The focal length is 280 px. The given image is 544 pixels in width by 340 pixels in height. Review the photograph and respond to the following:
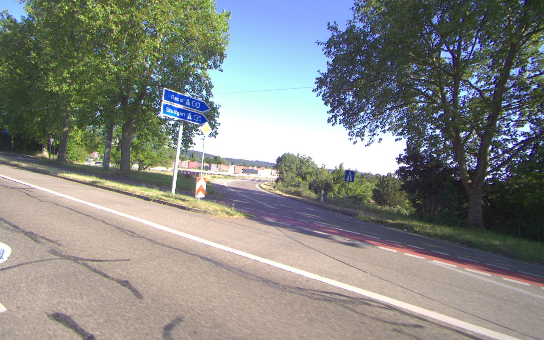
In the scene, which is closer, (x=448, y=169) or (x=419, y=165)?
(x=448, y=169)

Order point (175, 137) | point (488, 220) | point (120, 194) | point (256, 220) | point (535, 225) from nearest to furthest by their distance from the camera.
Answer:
point (256, 220)
point (120, 194)
point (535, 225)
point (488, 220)
point (175, 137)

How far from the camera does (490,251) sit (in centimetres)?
1070

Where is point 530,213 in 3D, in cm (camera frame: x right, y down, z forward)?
(1406, 190, 1528)

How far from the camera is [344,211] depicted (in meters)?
18.6

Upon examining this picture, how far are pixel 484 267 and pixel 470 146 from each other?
16.2 metres

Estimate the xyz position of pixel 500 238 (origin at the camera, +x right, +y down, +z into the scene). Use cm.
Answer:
(1047, 272, 1288)

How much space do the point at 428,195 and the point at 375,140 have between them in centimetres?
530

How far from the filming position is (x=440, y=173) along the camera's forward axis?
1758 cm

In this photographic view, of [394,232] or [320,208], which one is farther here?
[320,208]

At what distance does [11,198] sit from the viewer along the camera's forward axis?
793 centimetres

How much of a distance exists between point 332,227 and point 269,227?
3236 mm

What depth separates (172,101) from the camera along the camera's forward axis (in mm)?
12407

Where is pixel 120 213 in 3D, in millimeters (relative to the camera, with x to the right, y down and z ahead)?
(-4272, 963, 7844)

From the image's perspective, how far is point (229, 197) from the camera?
1829 centimetres

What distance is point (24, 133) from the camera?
157 ft

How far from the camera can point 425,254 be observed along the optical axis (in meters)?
8.22

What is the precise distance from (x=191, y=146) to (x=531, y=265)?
26201mm

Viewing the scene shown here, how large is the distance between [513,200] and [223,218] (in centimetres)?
1653

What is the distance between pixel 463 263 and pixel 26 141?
65063 millimetres

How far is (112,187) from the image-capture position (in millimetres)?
12918

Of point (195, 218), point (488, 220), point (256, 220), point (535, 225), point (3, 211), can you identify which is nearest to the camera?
point (3, 211)

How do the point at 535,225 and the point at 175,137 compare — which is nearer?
the point at 535,225
